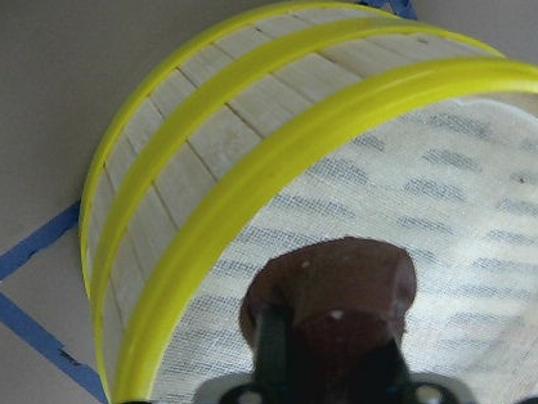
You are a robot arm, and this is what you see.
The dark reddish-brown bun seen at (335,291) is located 0.024 metres from the end effector's fingertips.
